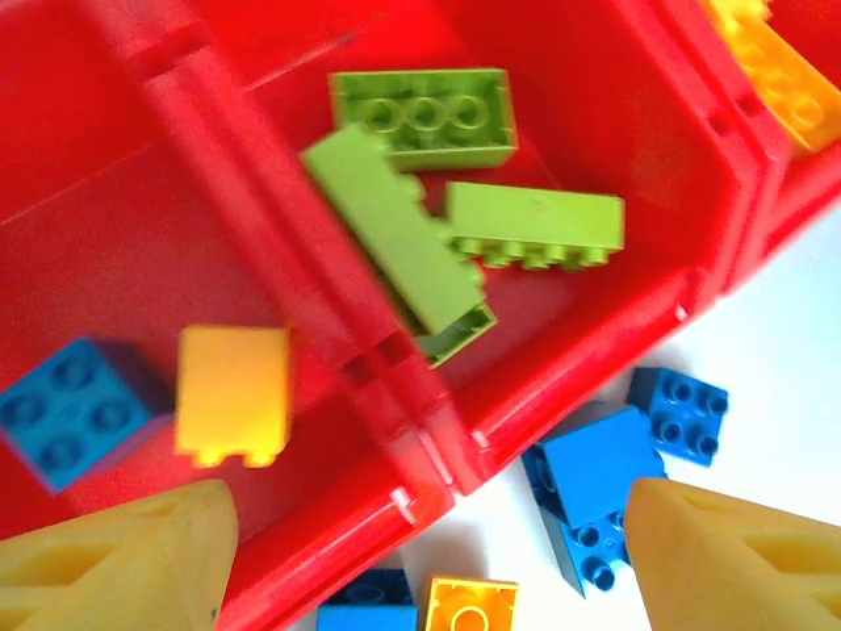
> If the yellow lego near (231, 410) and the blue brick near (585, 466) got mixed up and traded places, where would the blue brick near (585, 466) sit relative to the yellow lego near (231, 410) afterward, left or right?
left
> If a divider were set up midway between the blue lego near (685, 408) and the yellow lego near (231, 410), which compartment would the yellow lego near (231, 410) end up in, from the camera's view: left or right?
left
